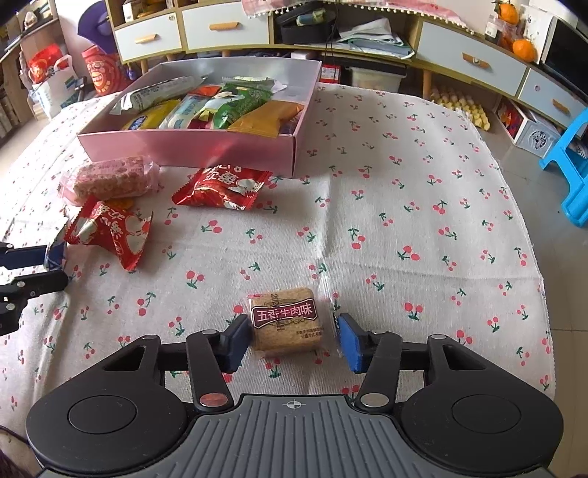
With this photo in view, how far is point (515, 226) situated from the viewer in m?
0.19

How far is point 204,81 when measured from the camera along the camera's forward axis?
33.2 centimetres

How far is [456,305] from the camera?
167 mm

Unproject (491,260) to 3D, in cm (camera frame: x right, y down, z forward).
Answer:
(15.8, 0.6, 18.0)

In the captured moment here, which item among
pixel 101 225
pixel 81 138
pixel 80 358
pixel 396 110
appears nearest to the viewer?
pixel 80 358

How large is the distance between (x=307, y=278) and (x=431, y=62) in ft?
3.39

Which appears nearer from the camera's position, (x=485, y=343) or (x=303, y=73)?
(x=485, y=343)

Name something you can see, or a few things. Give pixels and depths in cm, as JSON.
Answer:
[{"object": "wrapped brown beef-flavour biscuit", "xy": [285, 322], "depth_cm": 14.3}]

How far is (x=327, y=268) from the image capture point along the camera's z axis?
184mm

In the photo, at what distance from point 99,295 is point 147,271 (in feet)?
0.15

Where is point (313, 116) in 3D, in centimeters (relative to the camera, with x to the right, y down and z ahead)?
(2.1, -15.8, 28.8)

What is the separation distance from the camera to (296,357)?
0.15 metres

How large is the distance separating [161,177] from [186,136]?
0.170 feet

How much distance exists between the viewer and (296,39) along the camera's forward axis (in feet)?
2.56

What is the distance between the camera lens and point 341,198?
217mm

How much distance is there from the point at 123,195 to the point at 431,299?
261 millimetres

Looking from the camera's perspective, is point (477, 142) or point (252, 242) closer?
point (252, 242)

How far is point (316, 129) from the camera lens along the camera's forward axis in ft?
0.90
